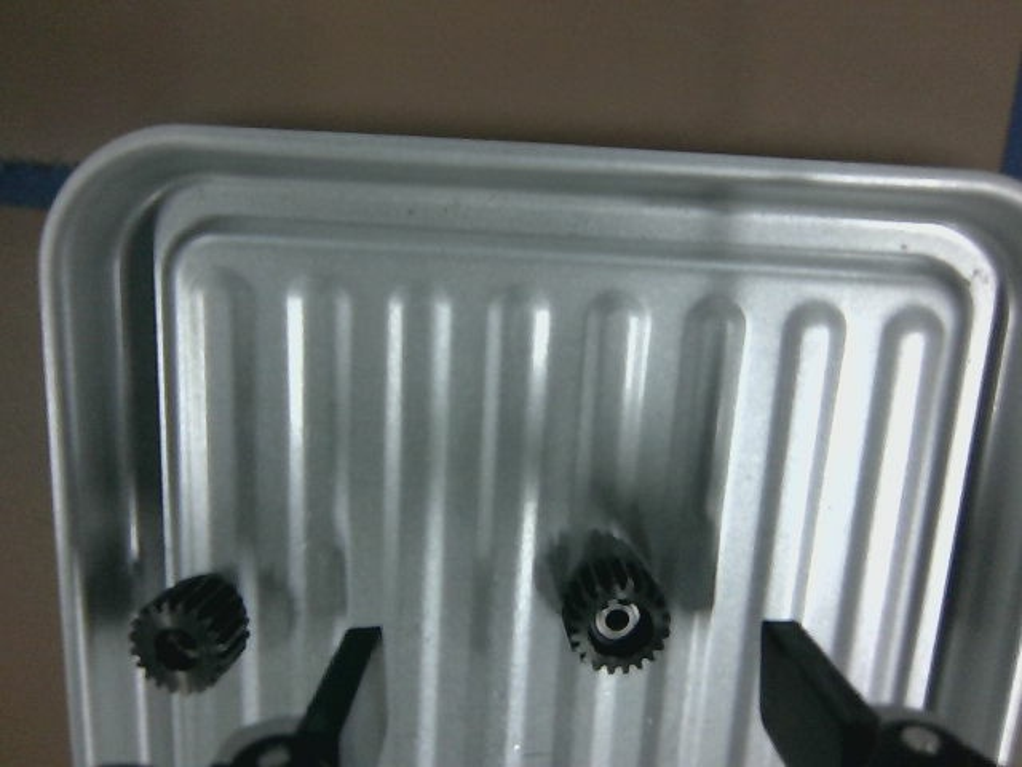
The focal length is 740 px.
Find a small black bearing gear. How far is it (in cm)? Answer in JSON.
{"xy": [189, 631], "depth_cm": 14.7}
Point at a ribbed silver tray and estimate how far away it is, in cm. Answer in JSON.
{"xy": [363, 371], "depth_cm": 15.2}
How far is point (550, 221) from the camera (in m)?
0.146
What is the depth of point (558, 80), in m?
0.143
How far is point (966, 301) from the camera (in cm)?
14.8
